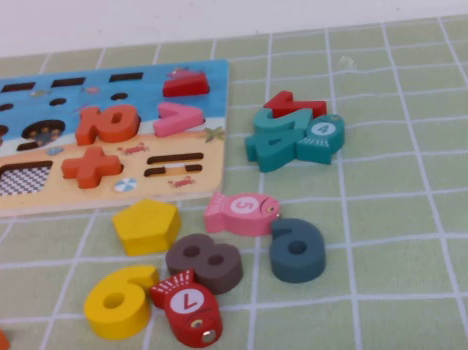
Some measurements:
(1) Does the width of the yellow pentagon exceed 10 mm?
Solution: yes
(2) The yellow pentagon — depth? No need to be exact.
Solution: 316 mm
